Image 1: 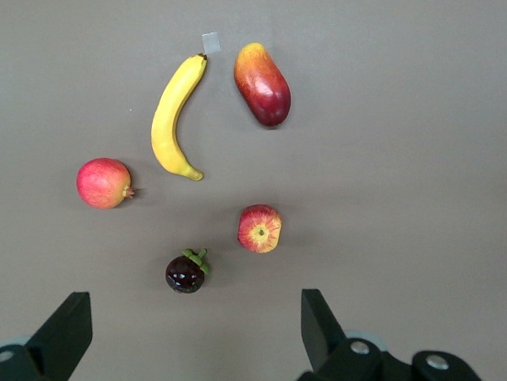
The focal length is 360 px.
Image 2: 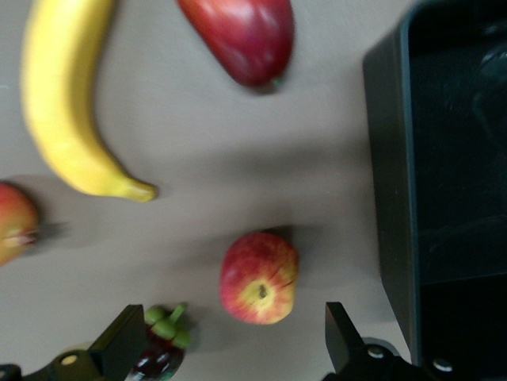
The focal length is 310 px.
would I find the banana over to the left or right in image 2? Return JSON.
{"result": "left"}
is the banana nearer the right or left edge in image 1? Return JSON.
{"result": "left"}
